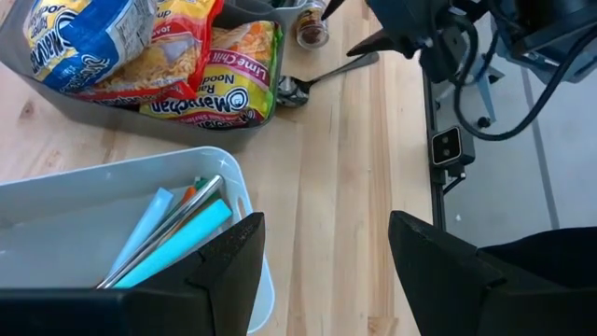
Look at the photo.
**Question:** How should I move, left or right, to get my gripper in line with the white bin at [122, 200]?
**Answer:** Left.

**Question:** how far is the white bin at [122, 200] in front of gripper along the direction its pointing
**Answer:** 14.5 centimeters.

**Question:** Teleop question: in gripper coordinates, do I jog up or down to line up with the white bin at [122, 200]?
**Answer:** Down.

